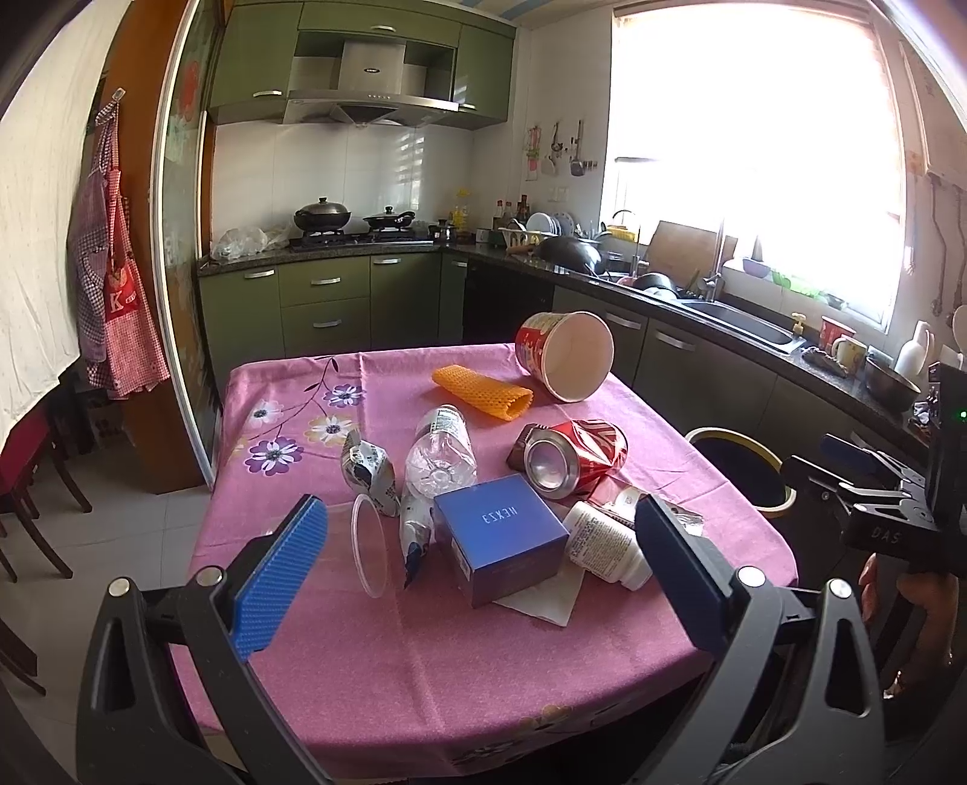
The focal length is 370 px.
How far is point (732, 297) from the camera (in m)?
1.152
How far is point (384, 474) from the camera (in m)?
0.316
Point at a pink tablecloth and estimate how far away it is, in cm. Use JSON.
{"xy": [375, 664], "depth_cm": 19.5}
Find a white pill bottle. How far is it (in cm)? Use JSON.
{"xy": [604, 543], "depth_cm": 25.9}
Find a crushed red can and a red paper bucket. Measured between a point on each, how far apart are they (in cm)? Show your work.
Crushed red can: pixel (574, 456), depth: about 31.2 cm
Red paper bucket: pixel (568, 353), depth: about 53.7 cm
Offset across the image: about 12.5 cm
Depth offset = 53.7 - 31.2 = 22.5 cm
Total distance = sqrt(offset across the image^2 + depth offset^2) = sqrt(12.5^2 + 22.5^2) = 25.7 cm
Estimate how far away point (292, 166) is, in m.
1.653
